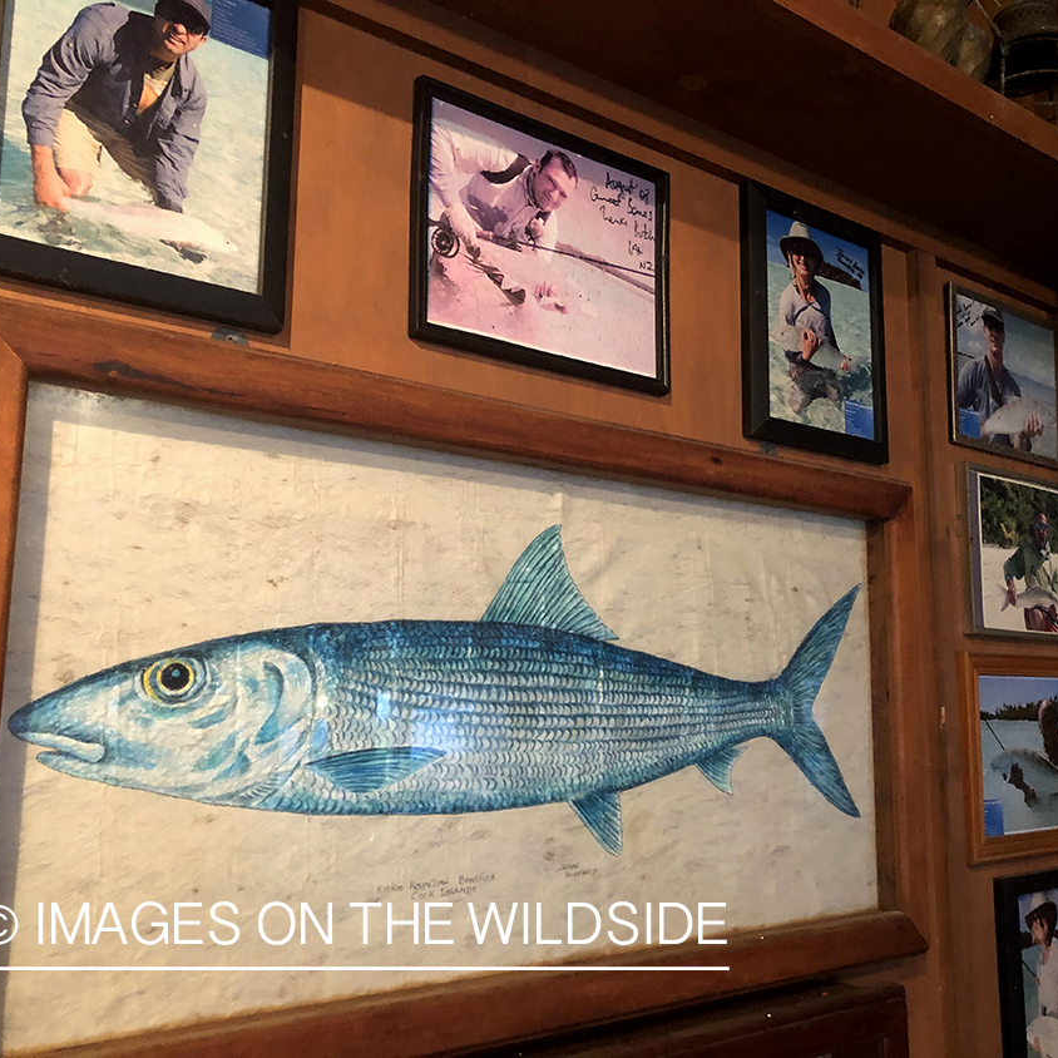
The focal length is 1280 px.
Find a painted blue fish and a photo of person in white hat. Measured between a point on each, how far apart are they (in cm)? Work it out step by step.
Painted blue fish: pixel (431, 710), depth ≈ 107.7 cm
Photo of person in white hat: pixel (817, 326), depth ≈ 141.4 cm
Offset across the image ≈ 53.9 cm
Depth offset = 141.4 - 107.7 = 33.7 cm
Distance = √(offset across the image² + depth offset²) = √(53.9² + 33.7²) = 63.6 cm
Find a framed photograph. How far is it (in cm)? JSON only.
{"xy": [537, 245], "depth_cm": 120.7}
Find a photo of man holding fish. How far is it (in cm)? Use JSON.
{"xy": [1002, 380], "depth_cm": 162.5}
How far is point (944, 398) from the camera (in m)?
1.538
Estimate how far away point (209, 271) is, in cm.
103.0
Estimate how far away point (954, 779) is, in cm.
144.7
